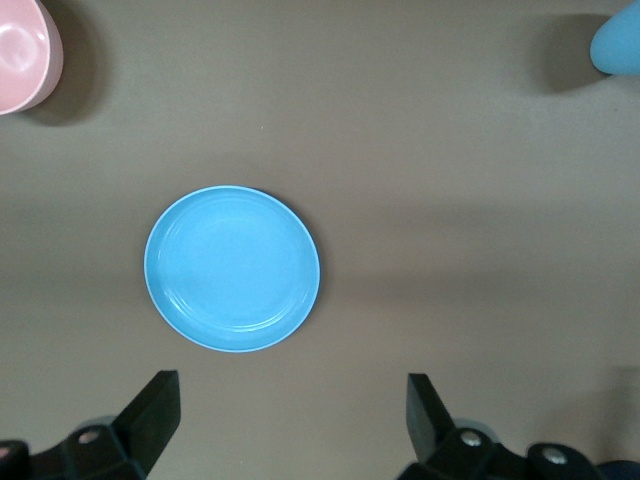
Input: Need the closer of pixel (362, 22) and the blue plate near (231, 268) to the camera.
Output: Pixel (362, 22).
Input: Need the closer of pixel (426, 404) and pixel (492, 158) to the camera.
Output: Pixel (426, 404).
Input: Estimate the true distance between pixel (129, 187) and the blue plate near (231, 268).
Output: 147 mm.
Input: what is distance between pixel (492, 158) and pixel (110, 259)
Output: 459 mm.
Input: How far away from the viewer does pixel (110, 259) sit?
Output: 459 mm.
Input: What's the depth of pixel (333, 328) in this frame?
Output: 483 mm.
